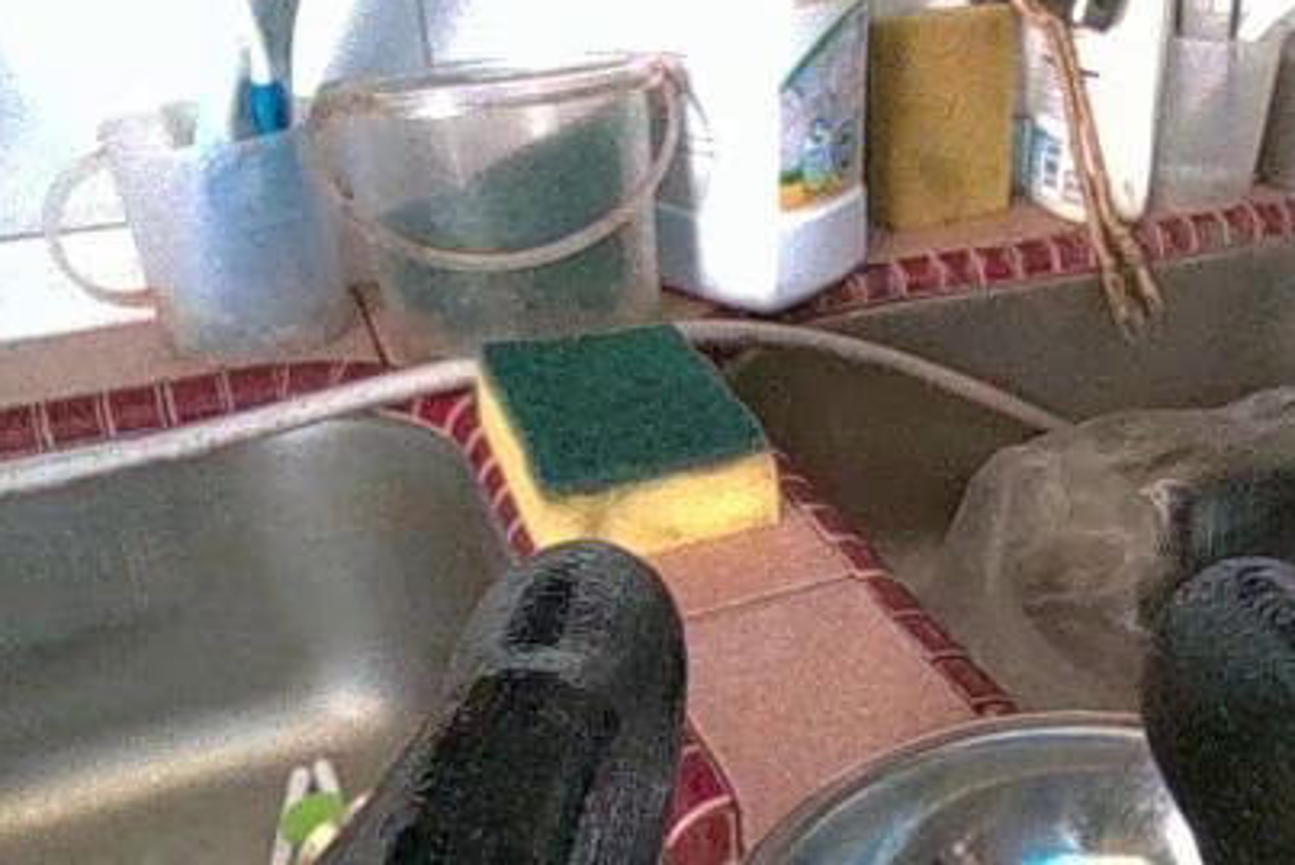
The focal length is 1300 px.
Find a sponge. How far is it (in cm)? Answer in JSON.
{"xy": [618, 435], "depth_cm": 36.9}
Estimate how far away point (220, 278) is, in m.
0.443
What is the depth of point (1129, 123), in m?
0.577
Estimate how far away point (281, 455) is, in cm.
44.5
